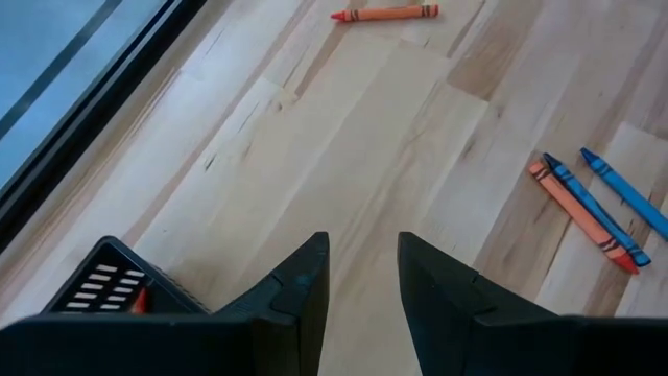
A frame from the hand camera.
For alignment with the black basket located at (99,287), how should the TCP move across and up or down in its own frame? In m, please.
Left 0.166 m, down 0.079 m.
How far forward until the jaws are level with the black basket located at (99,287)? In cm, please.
8.7 cm.
